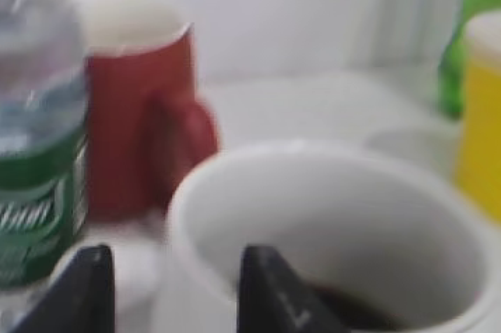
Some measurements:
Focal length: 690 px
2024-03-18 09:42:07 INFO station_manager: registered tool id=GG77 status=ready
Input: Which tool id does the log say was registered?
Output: GG77
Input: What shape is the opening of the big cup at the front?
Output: The opening of the cup is round.
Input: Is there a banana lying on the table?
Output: No, there is no banana in view.
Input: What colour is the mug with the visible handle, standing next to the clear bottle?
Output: The mug is red.
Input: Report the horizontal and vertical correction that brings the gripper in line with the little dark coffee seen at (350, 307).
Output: Right: 5.6 centimeters, down: 6.2 centimeters.
